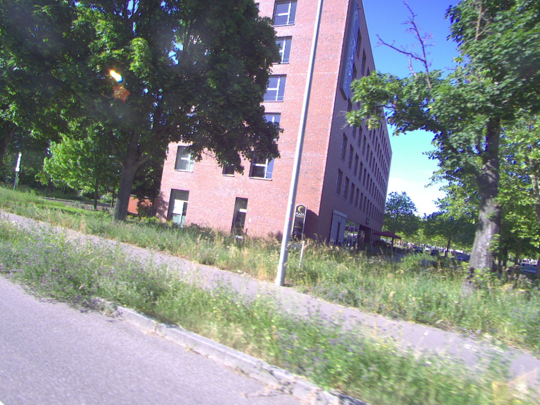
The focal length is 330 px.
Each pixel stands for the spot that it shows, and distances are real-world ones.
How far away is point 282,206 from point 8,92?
17773 millimetres

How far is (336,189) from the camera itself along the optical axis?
30083 mm

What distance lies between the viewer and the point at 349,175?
32.9 m

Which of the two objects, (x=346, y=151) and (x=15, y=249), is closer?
(x=15, y=249)

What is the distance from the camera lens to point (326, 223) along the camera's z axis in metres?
26.5

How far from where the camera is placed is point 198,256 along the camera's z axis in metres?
8.81

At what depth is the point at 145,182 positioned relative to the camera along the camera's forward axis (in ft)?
120

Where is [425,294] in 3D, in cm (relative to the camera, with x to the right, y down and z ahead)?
(289, 164, 617)

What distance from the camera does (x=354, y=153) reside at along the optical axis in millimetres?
34035

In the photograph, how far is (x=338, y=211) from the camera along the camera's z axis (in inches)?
1188

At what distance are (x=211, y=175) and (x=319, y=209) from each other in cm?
982

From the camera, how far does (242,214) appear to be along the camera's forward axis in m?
28.7

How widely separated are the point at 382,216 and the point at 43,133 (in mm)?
68205

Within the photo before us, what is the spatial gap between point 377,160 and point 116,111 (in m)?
48.7

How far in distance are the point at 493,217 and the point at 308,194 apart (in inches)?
699

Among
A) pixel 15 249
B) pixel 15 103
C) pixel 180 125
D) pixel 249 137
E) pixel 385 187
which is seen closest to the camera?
pixel 15 249

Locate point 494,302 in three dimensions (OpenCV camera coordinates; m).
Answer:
(4.10, 1.76, 6.05)

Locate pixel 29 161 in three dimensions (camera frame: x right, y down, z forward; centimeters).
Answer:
(-3464, -568, 4803)

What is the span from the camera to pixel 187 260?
29.3 feet

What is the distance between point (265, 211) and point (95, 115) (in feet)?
53.8

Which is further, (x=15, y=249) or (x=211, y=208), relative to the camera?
(x=211, y=208)

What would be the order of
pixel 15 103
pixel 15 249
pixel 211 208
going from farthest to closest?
pixel 211 208
pixel 15 103
pixel 15 249
